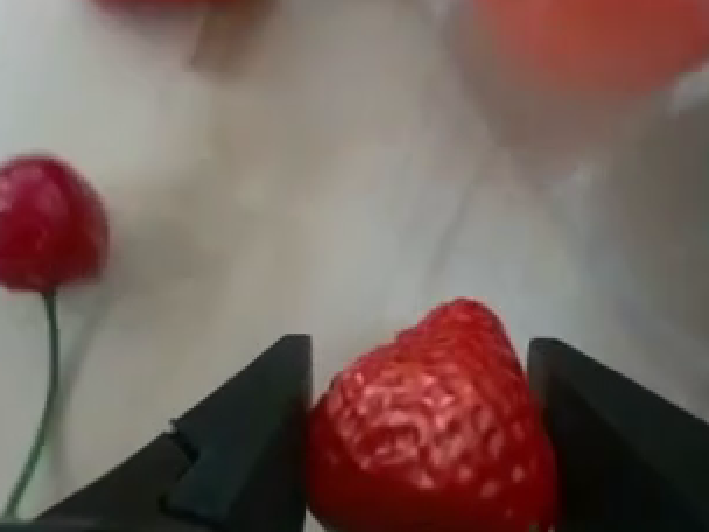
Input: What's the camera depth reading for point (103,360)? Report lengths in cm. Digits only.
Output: 14.0
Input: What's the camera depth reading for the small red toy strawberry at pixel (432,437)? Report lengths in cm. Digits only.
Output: 8.4
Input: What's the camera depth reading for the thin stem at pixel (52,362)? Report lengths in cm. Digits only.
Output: 13.9
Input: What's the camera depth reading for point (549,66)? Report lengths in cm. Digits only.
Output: 12.4
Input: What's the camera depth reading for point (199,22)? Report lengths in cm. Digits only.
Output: 15.2
